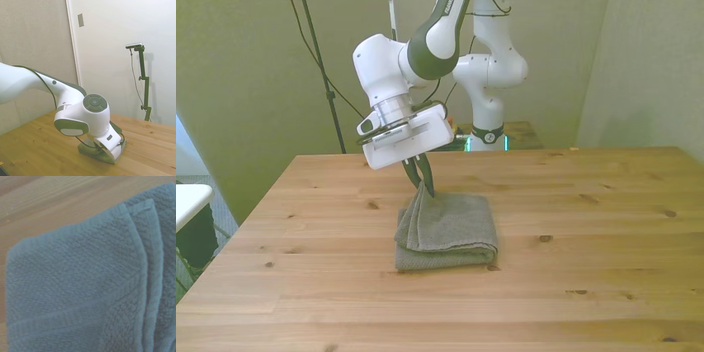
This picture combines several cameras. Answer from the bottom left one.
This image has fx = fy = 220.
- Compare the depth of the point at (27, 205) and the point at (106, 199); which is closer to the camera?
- That's the point at (106, 199).
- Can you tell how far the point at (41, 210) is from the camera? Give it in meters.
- Roughly 0.314 meters.
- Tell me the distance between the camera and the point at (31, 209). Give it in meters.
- 0.324 meters or so.
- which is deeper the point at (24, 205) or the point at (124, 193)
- The point at (24, 205) is further.
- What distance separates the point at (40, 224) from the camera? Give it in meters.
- About 0.305 meters.
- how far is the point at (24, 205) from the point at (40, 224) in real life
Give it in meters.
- Roughly 0.053 meters in a straight line.
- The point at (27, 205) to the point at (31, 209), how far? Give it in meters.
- Around 0.010 meters, point to point.
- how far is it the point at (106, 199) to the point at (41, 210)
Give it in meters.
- 0.095 meters
